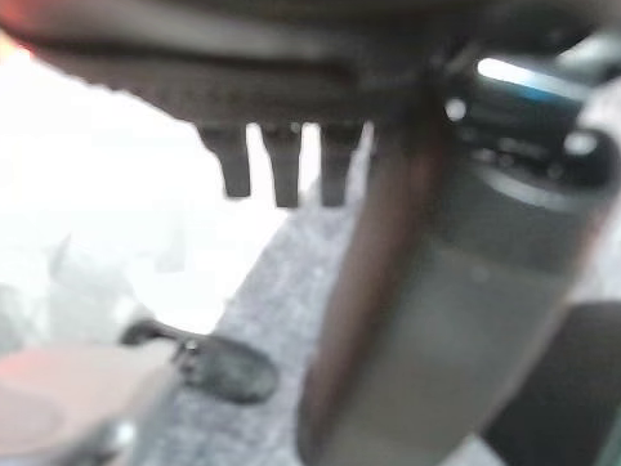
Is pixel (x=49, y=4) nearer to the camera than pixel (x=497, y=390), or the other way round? pixel (x=49, y=4)
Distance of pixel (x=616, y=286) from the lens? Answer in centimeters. 64 cm
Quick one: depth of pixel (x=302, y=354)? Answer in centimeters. 50 cm
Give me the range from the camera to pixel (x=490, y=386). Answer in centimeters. 7 cm
